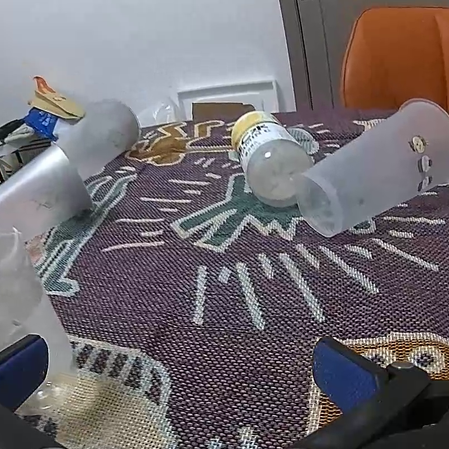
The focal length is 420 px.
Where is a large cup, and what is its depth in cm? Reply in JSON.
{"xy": [411, 153], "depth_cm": 29.6}
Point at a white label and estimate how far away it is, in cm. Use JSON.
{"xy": [259, 133], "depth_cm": 38.9}
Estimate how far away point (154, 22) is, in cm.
171.1
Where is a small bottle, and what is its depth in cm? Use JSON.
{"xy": [272, 158], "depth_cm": 35.7}
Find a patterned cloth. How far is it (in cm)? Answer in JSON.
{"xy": [194, 297], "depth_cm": 30.0}
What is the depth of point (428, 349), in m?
0.200
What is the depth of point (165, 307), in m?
0.295
